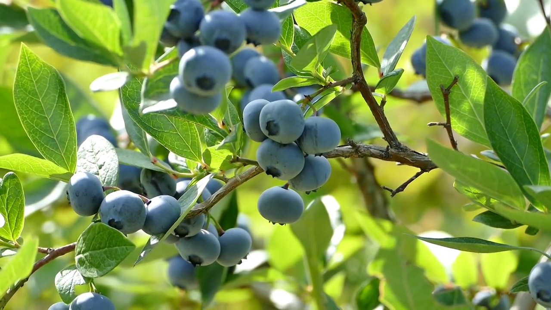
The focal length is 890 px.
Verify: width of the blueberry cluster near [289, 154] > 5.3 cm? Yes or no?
no
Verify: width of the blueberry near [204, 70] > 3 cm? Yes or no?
no
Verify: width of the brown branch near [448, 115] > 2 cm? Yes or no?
no
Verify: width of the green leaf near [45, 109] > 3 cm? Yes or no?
no
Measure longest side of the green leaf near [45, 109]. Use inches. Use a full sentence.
The true length of the green leaf near [45, 109], not its pixel size, is 1.7 in.
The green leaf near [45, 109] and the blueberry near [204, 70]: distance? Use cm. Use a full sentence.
A straight line from the green leaf near [45, 109] to the blueberry near [204, 70] would be 9.1 cm long.
